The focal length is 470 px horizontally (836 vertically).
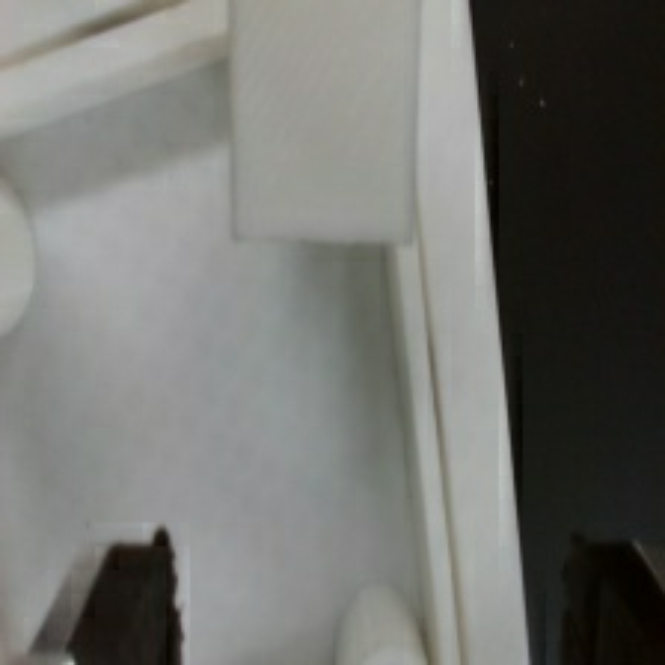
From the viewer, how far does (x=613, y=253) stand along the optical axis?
0.178 meters

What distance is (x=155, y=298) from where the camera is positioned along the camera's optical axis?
16.5 centimetres

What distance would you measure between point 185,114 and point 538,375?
0.462 feet

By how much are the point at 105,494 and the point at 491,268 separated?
0.141m

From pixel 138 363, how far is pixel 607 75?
0.179 meters

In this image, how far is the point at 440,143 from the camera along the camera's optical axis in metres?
0.141

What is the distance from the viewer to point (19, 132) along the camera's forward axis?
0.499ft

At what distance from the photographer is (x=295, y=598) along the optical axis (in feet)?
0.585

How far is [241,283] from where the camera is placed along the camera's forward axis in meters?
0.167

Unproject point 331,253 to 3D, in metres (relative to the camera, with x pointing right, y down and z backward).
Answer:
(-0.002, -0.015, -0.167)

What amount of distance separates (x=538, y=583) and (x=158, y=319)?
0.158 meters

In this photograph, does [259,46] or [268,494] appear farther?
[268,494]

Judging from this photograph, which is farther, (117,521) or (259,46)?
(117,521)

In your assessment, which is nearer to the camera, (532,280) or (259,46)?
(259,46)

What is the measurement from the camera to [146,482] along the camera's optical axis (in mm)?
171

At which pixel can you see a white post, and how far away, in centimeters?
(328, 120), 7.7 centimeters

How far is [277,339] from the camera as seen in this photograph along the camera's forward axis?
6.66 inches

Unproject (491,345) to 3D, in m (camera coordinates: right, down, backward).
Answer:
(0.048, 0.003, -0.147)
